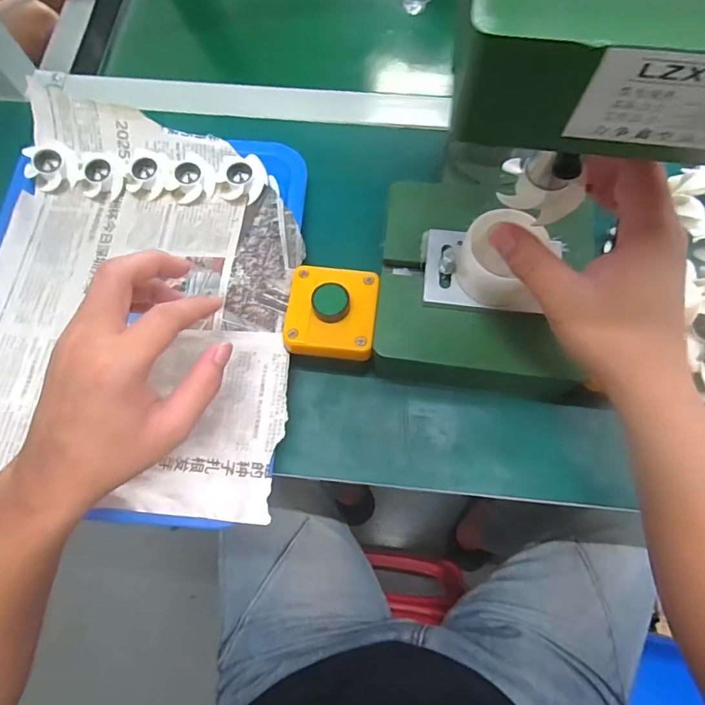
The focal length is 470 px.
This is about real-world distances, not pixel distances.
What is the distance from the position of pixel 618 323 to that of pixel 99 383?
0.886 feet

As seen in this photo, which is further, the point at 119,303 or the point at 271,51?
the point at 271,51

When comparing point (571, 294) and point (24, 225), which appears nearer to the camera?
point (571, 294)

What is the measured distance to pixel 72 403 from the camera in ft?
0.813

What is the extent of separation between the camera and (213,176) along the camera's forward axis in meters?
0.422

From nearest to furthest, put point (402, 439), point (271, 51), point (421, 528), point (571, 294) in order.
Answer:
point (571, 294)
point (402, 439)
point (271, 51)
point (421, 528)

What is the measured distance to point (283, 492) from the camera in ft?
1.943

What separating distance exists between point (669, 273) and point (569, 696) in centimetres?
43.0

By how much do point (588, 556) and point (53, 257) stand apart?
62.8 centimetres

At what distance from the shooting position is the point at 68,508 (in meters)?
0.251

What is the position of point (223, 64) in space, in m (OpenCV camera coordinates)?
(-0.248, -0.551, 0.901)

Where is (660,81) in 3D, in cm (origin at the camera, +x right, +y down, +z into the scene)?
(8.0, -7.1, 12.3)

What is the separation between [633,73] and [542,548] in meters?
0.567

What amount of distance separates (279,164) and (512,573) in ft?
1.709

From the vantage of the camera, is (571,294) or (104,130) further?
(104,130)

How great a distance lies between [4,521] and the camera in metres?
0.252

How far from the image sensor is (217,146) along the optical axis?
431mm

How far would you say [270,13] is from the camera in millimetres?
891

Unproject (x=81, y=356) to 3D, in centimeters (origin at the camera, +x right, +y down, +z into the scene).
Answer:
(-14.4, 0.2, 25.0)

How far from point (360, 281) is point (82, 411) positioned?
8.24 inches

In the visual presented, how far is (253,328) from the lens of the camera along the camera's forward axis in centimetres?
37.9

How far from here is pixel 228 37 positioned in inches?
34.53

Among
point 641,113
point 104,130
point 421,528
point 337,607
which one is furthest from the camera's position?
point 421,528
